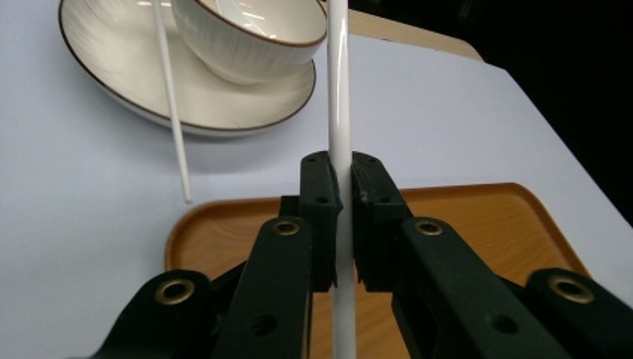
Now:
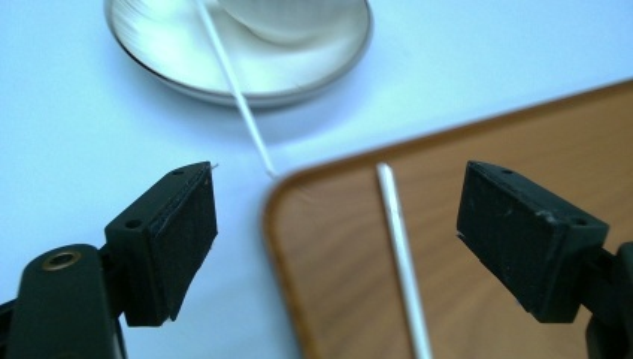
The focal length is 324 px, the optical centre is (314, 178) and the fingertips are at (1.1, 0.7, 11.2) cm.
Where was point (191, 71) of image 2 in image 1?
[136, 85]
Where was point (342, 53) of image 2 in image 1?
[283, 104]
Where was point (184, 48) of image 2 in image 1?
[133, 61]
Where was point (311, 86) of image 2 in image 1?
[246, 127]
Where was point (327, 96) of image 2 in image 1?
[260, 139]
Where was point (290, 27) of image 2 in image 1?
[240, 69]
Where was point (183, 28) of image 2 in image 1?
[137, 42]
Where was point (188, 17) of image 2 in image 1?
[145, 31]
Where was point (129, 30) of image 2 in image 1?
[79, 29]
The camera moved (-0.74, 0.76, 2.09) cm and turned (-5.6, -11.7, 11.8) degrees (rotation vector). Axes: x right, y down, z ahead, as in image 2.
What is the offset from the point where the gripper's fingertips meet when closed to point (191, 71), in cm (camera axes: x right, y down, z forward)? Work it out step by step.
Match in image 1: (136, 85)
Lens distortion: small
Corrected for the turn = (136, 85) rotated by (5.6, 11.7, -11.8) degrees = (194, 90)
Disparity in y = 90 - 71 = 19 px
Pixels from centre = 90 - 178 = -88 px
Depth = (focal length * move down - pixels from centre * move ahead) / disparity = (324 * 0.76 - (-88) * 2.09) / 19 = (246.24 - (-183.92)) / 19 = 430.16 / 19 = 22.6 cm
Right of the camera = (x - centre x) * depth / focal length = (191 - 314) * 22.6 / 324 = -8.6 cm
Down from the camera = (y - centre y) * depth / focal length = (71 - 178) * 22.6 / 324 = -7.5 cm
Offset = (right, down, depth) - fingertips = (-8.6, -7.5, 22.6) - (1.1, 0.7, 11.2) = (-9.7, -8.2, 11.4) cm
Would the fingertips close on that exact spot? no
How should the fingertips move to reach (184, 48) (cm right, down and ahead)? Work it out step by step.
Match in image 1: (133, 61)
Lens distortion: small
Corrected for the turn = (133, 61) rotated by (5.6, 11.7, -11.8) degrees = (186, 68)
Disparity in y = 68 - 48 = 20 px
Pixels from centre = 68 - 178 = -110 px
Depth = (focal length * move down - pixels from centre * move ahead) / disparity = (324 * 0.76 - (-110) * 2.09) / 20 = (246.24 - (-229.9)) / 20 = 476.14 / 20 = 23.8 cm
Right of the camera ~ -9.7 cm
Down from the camera ~ -9.6 cm
Offset = (right, down, depth) - fingertips = (-9.7, -9.6, 23.8) - (1.1, 0.7, 11.2) = (-10.8, -10.3, 12.6) cm
Would the fingertips close on that exact spot? no
